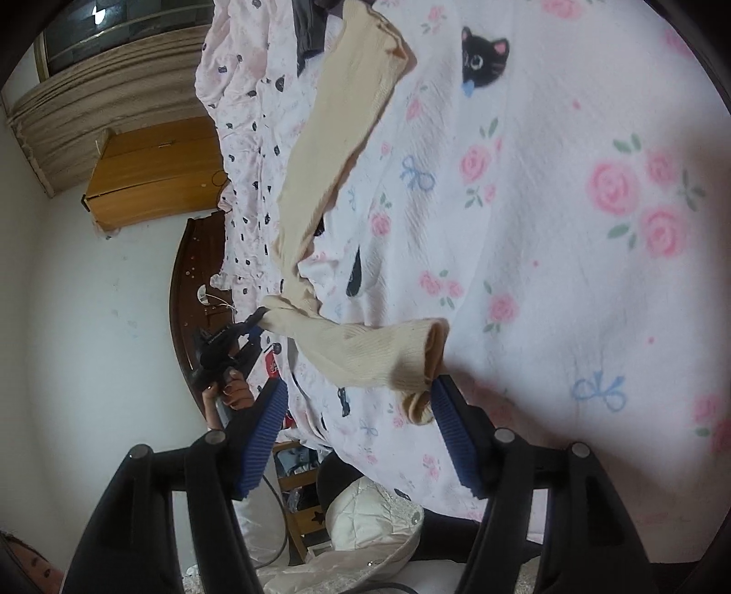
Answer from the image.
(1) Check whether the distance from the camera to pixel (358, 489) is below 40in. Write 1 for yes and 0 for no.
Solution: 1
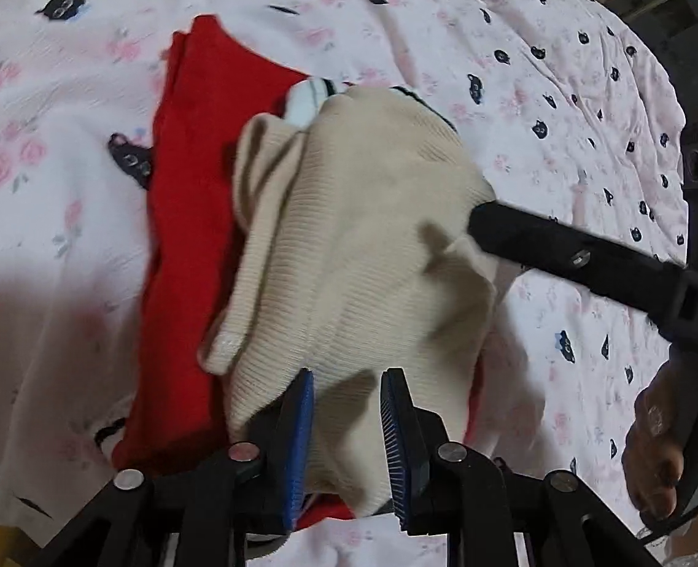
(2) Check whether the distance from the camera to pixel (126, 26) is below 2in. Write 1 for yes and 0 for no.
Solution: 0
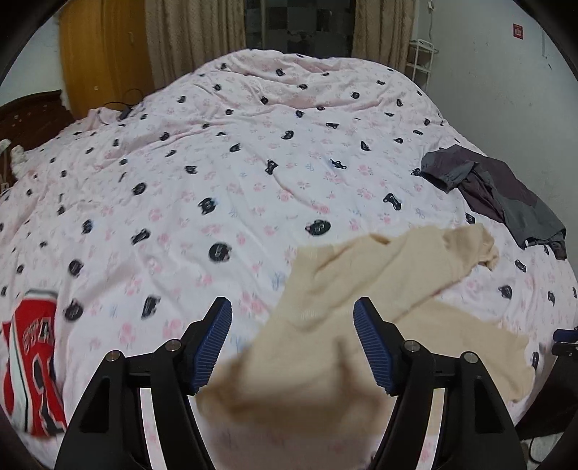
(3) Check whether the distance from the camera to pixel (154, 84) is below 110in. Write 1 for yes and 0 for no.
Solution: 1
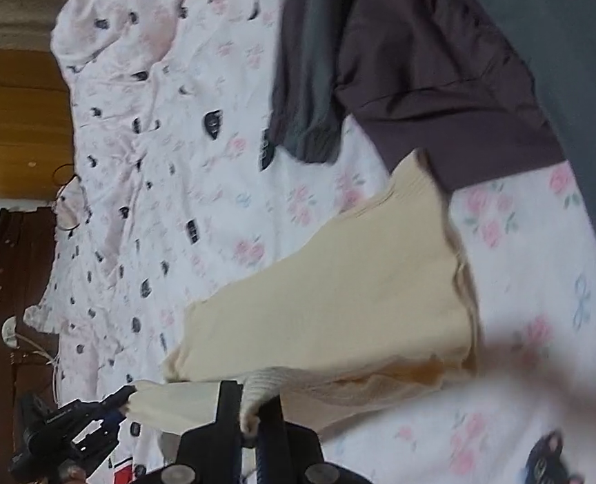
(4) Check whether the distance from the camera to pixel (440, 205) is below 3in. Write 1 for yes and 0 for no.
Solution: 0
